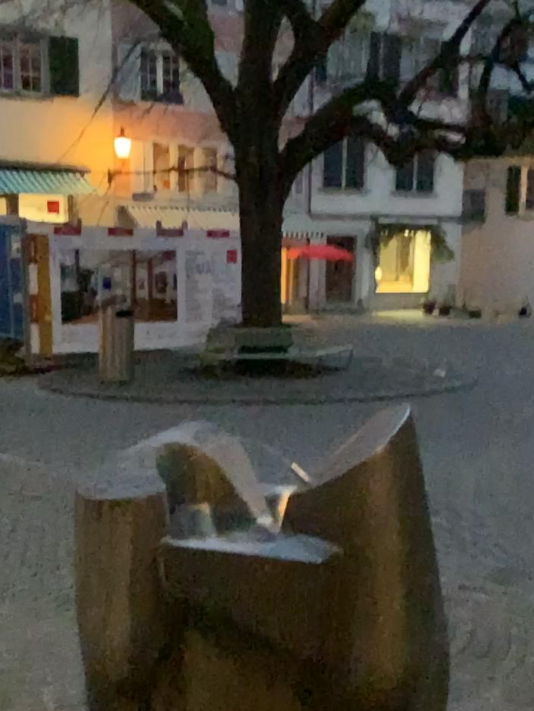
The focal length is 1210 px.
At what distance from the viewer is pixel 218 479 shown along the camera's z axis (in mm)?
4176

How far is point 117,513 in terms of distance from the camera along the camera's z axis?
12.4 feet

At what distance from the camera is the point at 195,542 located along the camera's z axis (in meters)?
3.70

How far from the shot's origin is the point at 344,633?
11.8 ft

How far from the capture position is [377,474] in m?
3.68
